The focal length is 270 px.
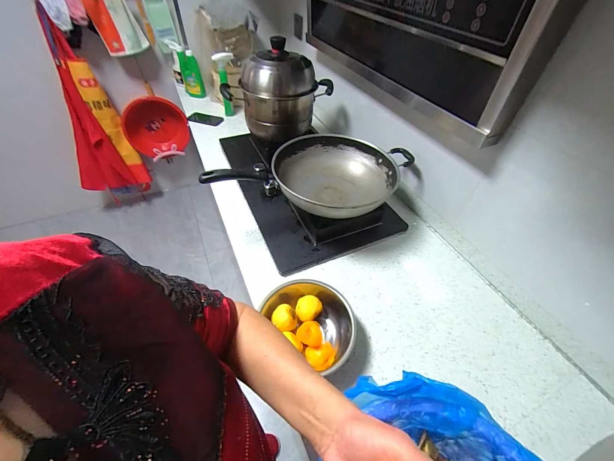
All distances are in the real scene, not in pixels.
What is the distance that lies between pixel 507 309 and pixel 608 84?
488 mm

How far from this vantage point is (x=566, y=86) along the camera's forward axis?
0.47 m

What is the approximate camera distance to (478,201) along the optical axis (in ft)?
2.25

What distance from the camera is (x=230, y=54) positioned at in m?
1.27

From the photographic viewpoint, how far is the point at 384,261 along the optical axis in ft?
2.48

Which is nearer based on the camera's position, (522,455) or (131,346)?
(131,346)

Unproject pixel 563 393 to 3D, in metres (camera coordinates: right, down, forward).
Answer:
(0.517, 0.327, 0.539)

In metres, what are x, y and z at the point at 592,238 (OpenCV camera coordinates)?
(0.550, 0.015, 0.517)

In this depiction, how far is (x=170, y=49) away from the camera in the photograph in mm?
1498

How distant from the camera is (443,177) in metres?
0.76

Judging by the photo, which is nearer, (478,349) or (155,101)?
(478,349)

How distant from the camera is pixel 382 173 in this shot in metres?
0.82

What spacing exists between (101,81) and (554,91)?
2.04 meters

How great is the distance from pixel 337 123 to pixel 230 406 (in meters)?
1.26

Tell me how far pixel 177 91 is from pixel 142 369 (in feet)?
6.02

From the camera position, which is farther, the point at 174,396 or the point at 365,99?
the point at 365,99

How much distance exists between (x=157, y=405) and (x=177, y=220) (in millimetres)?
1934

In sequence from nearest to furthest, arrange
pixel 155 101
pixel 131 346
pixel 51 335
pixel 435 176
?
1. pixel 51 335
2. pixel 131 346
3. pixel 435 176
4. pixel 155 101

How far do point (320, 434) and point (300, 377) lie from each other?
5.5cm

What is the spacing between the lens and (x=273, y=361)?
316 mm

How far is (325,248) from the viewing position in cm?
76.8

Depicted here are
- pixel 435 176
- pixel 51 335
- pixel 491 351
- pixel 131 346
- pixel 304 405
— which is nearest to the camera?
pixel 51 335

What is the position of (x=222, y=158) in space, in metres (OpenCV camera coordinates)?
(-0.366, -0.311, 1.156)
